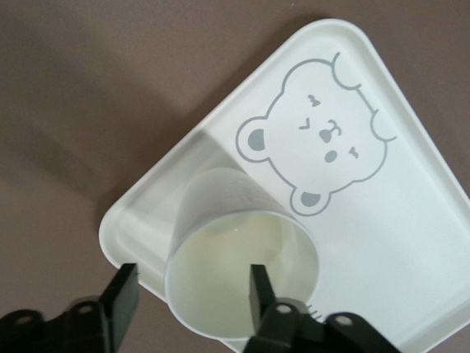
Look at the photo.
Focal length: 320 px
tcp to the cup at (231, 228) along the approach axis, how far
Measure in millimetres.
66
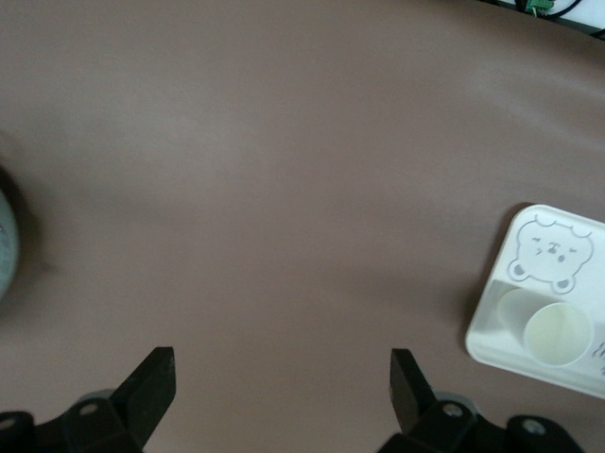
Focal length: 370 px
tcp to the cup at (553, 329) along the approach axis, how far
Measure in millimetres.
249
